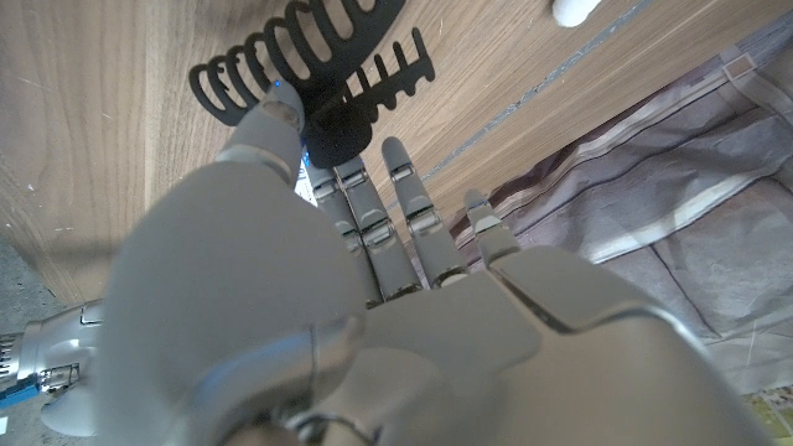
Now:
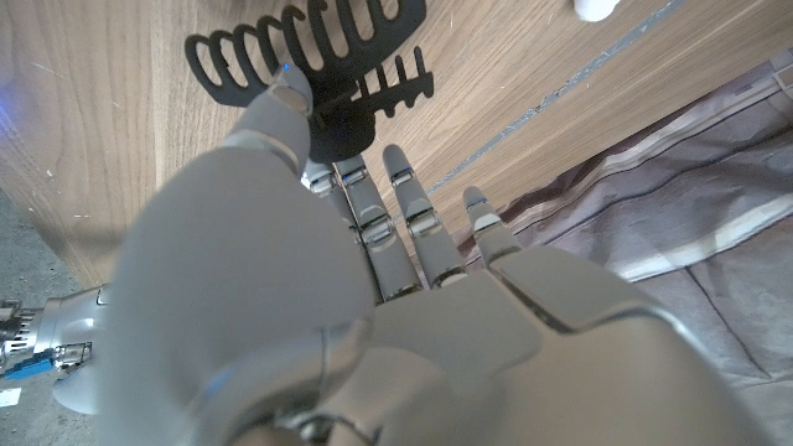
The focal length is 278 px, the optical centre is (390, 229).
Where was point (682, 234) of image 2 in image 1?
[646, 215]
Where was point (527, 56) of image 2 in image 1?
[509, 57]
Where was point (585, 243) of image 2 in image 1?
[562, 227]
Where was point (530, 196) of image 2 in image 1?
[510, 184]
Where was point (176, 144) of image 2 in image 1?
[167, 152]
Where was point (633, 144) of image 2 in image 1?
[602, 133]
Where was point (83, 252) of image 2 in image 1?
[63, 265]
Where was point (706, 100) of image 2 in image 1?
[666, 92]
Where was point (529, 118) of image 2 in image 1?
[510, 113]
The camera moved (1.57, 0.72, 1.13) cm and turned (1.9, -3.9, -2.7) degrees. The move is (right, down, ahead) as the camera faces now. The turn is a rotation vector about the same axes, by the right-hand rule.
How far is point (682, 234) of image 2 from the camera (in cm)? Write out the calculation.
Match in image 1: (646, 215)
Lens distortion: small
Corrected for the turn = (646, 215) rotated by (-1.9, 3.9, 2.7) degrees = (683, 237)
Shift in y = 237 - 234 = 3 px, too small to triangulate
Estimated depth ≈ 42.3 cm
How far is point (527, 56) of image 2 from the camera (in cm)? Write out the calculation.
Match in image 1: (509, 57)
Lens distortion: small, but non-square pixels can throw off triangulation
Estimated depth ≈ 25.8 cm
